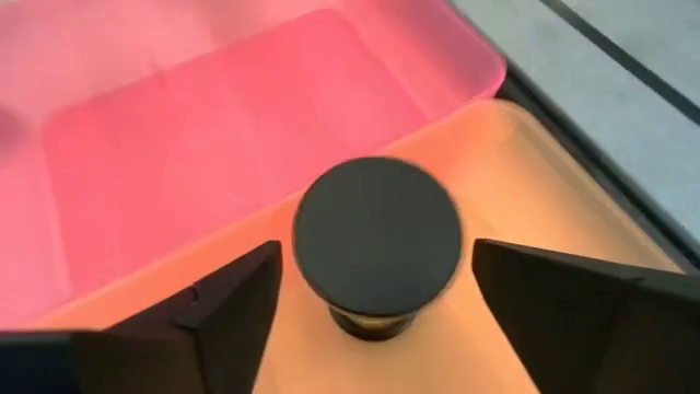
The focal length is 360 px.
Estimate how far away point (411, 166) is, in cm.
10.5
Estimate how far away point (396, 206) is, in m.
0.099
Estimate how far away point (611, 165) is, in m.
0.198
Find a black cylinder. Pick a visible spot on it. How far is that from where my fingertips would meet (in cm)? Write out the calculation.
Where the fingertips would meet: pixel (382, 257), depth ≈ 10.9 cm
Black cylinder: pixel (376, 241), depth ≈ 9.5 cm
Ahead = object depth - fingertip depth = 9.5 - 10.9 = -1.4 cm
Right of the fingertips ≈ -0.3 cm
Down from the fingertips ≈ -0.7 cm
Distance = sqrt(ahead^2 + right^2 + down^2) = sqrt((-1.4)^2 + (-0.3)^2 + (-0.7)^2) = 1.6 cm
